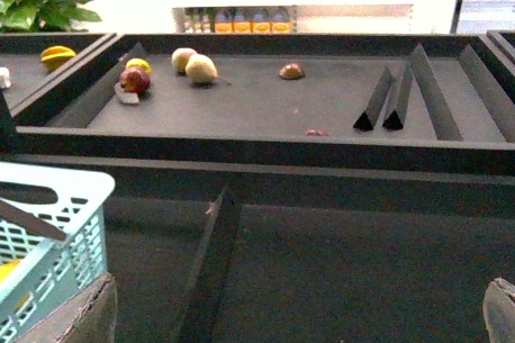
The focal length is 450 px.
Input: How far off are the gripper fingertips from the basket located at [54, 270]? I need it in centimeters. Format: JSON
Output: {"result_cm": 43.9}
